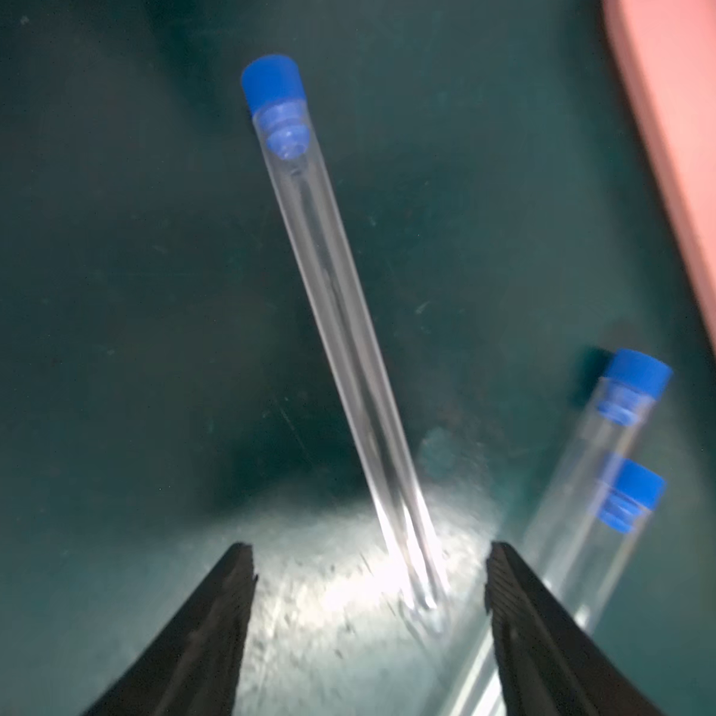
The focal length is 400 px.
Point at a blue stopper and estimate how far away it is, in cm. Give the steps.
Position in the image: (269, 78)
Opposite edges: (243, 90), (299, 73)
Apparent span = √((299 - 243)² + (90 - 73)²) = 59 px
True span ≈ 1.5 cm
Distance = focal length · true span / apparent span = 400 · 1.5 / 59 = 10.2 cm
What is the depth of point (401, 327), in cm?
12.0
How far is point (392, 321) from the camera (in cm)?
12.0
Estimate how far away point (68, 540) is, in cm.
11.0
